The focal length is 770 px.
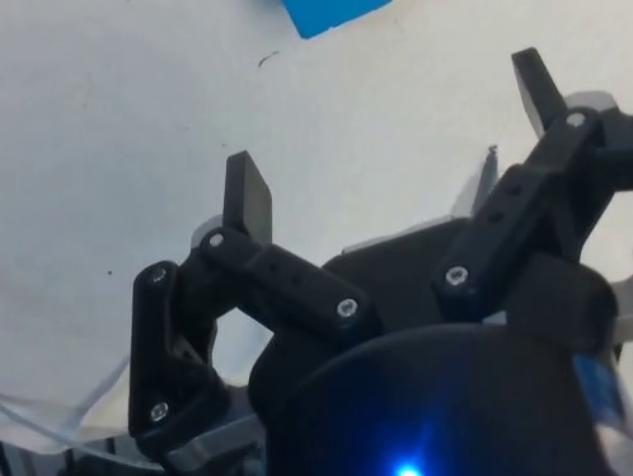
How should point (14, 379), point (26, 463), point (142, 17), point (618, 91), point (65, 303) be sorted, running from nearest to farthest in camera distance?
point (142, 17) → point (618, 91) → point (65, 303) → point (14, 379) → point (26, 463)

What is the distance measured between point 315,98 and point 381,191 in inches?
3.35

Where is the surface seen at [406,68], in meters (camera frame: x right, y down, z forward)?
(0.053, -0.101, 0.461)

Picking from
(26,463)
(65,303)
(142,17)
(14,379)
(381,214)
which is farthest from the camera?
(26,463)

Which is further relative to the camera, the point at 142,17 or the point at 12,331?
the point at 12,331

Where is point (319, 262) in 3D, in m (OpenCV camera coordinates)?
(0.002, 0.018, 0.565)

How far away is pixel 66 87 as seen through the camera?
18.47 inches

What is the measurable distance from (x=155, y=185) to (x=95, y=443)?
293 mm

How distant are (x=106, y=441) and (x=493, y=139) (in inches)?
17.04

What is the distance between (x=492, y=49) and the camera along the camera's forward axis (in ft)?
1.490

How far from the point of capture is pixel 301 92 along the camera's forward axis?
47.2 centimetres

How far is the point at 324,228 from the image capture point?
21.40 inches

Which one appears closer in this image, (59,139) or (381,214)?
(59,139)

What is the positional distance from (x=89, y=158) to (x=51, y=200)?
48 mm

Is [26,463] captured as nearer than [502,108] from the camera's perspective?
No

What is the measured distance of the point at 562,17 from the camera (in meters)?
0.441

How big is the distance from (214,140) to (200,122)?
0.051 feet

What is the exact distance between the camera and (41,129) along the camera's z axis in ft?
1.605

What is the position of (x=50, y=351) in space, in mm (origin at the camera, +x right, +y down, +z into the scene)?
(-219, 93, 632)

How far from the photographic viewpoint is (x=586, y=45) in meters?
0.453

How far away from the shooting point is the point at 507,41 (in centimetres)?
45.1

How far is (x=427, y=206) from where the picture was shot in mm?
531

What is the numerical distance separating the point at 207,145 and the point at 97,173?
79mm
